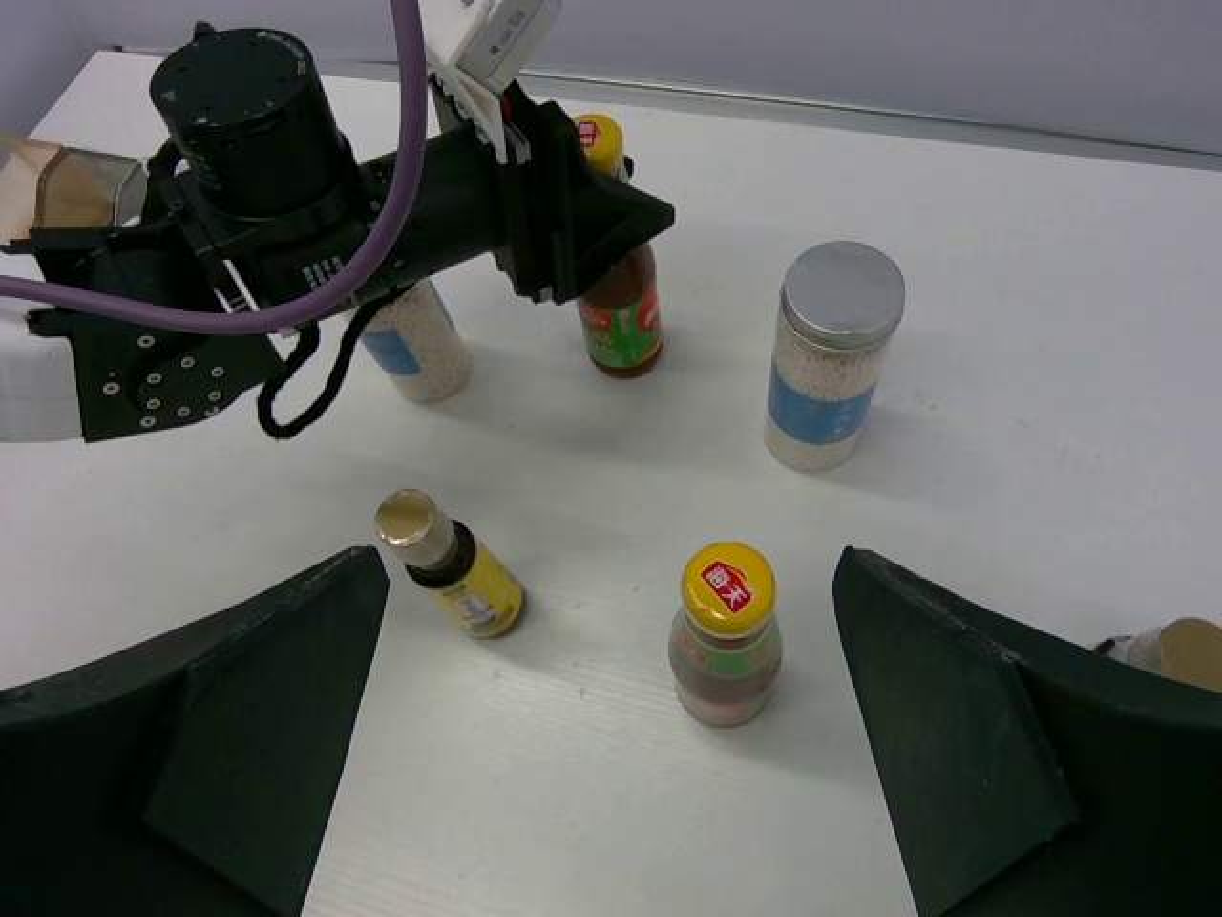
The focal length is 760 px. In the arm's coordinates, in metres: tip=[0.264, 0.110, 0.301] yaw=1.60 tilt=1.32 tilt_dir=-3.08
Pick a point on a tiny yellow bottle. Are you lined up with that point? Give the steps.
Tiny yellow bottle: at (455, 570)
Spot straight below the gripper: (678, 736)
Offset right in the picture ≈ -0.099 m
Offset up in the picture ≈ 0.065 m
Picture right, in the arm's axes = (cos(yaw), sin(yaw)) = (cos(1.60), sin(1.60)) = (-0.029, 1.000)
Picture up, in the arm's axes = (-sin(yaw), cos(yaw)) = (-1.000, -0.029)
Move = offset right * picture right + offset up * picture up = -0.099 * (-0.029, 1.000) + 0.065 * (-1.000, -0.029) = (-0.062, -0.101) m
Target = tip + move = (0.264, 0.110) + (-0.062, -0.101) = (0.202, 0.009) m
Length of the move = sqrt((-0.062)^2 + (-0.101)^2) = 0.119 m
Lined up (within 0.02 m)? 0.119 >= 0.02, so no
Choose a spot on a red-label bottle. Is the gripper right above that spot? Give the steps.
Red-label bottle: at (726, 639)
Spot straight below the gripper: (678, 736)
Offset right in the picture ≈ 0.025 m
Offset up in the picture ≈ 0.014 m
Picture right, in the arm's axes = (cos(yaw), sin(yaw)) = (cos(1.60), sin(1.60)) = (-0.029, 1.000)
Picture up, in the arm's axes = (-sin(yaw), cos(yaw)) = (-1.000, -0.029)
Move = offset right * picture right + offset up * picture up = 0.025 * (-0.029, 1.000) + 0.014 * (-1.000, -0.029) = (-0.015, 0.025) m
Target = tip + move = (0.264, 0.110) + (-0.015, 0.025) = (0.249, 0.135) m
Length of the move = sqrt((-0.015)^2 + 0.025^2) = 0.029 m
Lined up (within 0.02 m)? 0.029 >= 0.02, so no
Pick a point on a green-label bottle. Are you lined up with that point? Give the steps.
Green-label bottle: at (623, 325)
Spot straight below the gripper: (678, 736)
Offset right in the picture ≈ -0.021 m
Offset up in the picture ≈ 0.229 m
Picture right, in the arm's axes = (cos(yaw), sin(yaw)) = (cos(1.60), sin(1.60)) = (-0.029, 1.000)
Picture up, in the arm's axes = (-sin(yaw), cos(yaw)) = (-1.000, -0.029)
Move = offset right * picture right + offset up * picture up = -0.021 * (-0.029, 1.000) + 0.229 * (-1.000, -0.029) = (-0.228, -0.028) m
Target = tip + move = (0.264, 0.110) + (-0.228, -0.028) = (0.036, 0.082) m
Length of the move = sqrt((-0.228)^2 + (-0.028)^2) = 0.230 m
Lined up (within 0.02 m)? 0.230 >= 0.02, so no
